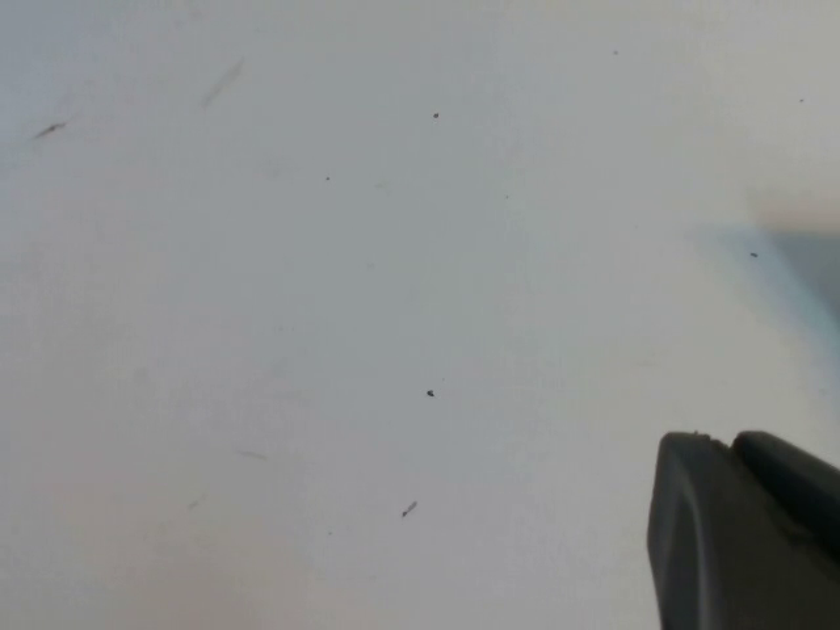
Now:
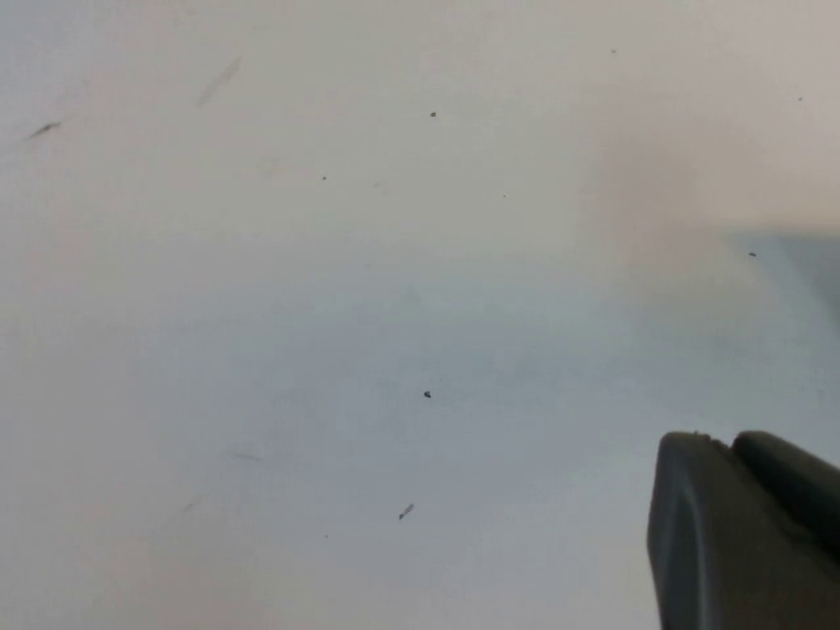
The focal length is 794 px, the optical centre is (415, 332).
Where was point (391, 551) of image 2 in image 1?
[394, 549]
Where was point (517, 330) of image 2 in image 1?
[519, 328]
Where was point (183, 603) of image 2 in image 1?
[187, 600]
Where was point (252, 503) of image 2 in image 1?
[256, 501]
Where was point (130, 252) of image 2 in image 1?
[134, 252]
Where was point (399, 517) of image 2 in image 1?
[402, 515]
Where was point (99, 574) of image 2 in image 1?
[103, 571]
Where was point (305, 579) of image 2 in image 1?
[308, 576]
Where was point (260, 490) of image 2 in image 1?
[263, 488]
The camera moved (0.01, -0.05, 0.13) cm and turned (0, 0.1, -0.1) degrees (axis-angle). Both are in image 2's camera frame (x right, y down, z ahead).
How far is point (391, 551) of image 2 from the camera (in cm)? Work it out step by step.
In image 1: (394, 549)
Lens distortion: small
With the camera's turn undone = (394, 549) rotated by (0, -0.1, 0.1) degrees = (392, 549)
Parallax in y = 549 - 551 = -2 px, too small to triangulate
Depth by eye ~ 22.2 cm
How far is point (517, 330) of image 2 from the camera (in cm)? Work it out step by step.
In image 1: (519, 328)
Lens distortion: small
With the camera's turn undone = (519, 328) rotated by (0, -0.1, 0.1) degrees = (518, 328)
Parallax in y = 328 - 330 = -2 px, too small to triangulate
Depth by eye ~ 25.7 cm
